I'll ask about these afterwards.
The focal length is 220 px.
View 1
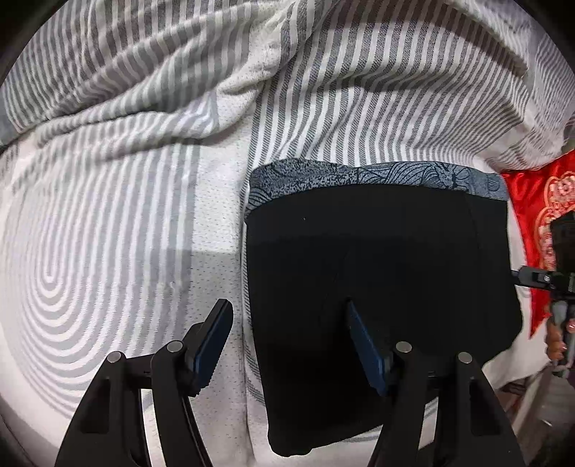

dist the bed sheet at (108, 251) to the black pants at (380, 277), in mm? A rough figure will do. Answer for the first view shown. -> 207
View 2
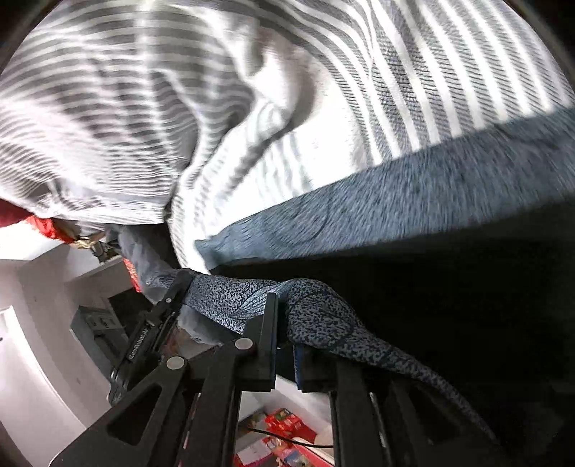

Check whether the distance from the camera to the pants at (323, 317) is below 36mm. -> No.
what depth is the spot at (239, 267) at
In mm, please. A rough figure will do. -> 226
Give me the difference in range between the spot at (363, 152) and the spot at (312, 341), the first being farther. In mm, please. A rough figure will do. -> 25
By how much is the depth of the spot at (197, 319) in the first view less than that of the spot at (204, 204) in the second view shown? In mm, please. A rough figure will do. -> 139
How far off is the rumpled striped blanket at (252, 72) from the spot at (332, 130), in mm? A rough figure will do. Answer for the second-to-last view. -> 98
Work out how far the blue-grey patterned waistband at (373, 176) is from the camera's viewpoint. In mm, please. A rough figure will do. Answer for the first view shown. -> 129
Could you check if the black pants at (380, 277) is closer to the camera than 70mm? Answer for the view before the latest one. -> No.
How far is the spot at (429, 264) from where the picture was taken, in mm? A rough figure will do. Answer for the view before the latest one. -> 121
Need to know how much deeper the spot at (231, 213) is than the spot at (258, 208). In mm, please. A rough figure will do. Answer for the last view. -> 42
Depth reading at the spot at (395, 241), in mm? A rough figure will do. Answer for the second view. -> 96
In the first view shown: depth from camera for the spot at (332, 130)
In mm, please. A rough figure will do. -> 196
